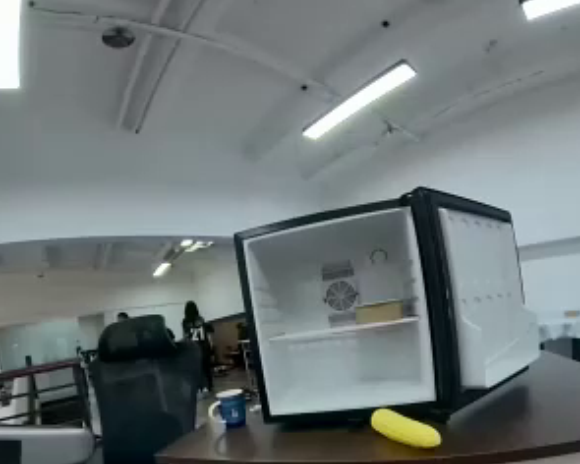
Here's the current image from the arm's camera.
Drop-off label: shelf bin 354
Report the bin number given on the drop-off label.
Bin 354
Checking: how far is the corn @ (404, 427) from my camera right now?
1.4 feet.
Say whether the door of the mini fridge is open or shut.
Open
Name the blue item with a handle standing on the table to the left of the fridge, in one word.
Mug
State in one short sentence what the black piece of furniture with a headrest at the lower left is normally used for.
It is used for sitting on.
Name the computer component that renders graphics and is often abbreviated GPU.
Graphics processing unit
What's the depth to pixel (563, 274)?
8.0 feet.
